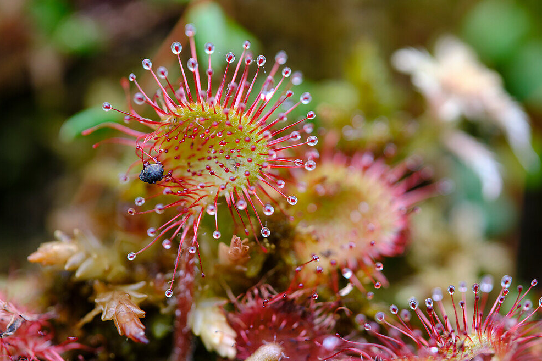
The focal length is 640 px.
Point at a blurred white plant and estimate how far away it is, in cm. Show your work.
Pixel: (470, 102)
Edges: (412, 48), (526, 168)
Span in the image = sqrt((526 - 412)**2 + (168 - 48)**2) = 166 px
Physical span ~ 1.4 cm
Distance from the camera = focal length * physical span / span in the image = 640 * 1.4 / 166 = 5.4 cm
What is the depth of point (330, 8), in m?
0.060
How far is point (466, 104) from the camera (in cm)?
5.3
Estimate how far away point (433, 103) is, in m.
0.053
